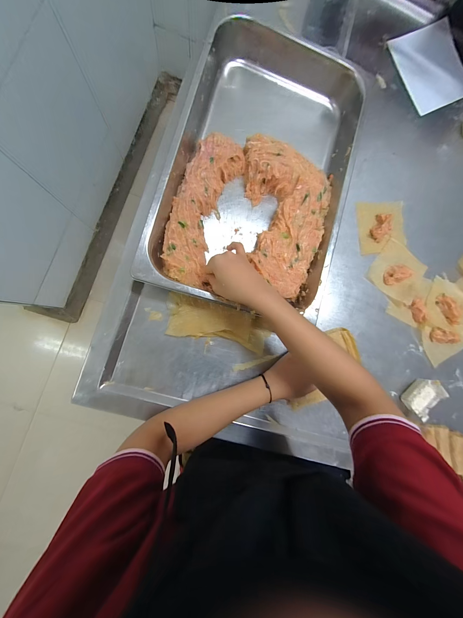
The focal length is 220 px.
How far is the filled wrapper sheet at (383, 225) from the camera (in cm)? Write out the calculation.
Opposite edges: (378, 202), (378, 253)
True size ≈ 11.2 cm
Size in pixels = 253 − 202 = 51 px
Distance = focal length × true size ÷ size in pixels = 220 × 11.2 ÷ 51 = 48.3 cm
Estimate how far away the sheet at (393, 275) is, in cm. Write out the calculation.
Opposite edges: (376, 256), (419, 291)
True size ≈ 12.1 cm
Size in pixels = √((419 − 376)² + (291 − 256)²) = 55 px
Distance = focal length × true size ÷ size in pixels = 220 × 12.1 ÷ 55 = 48.4 cm
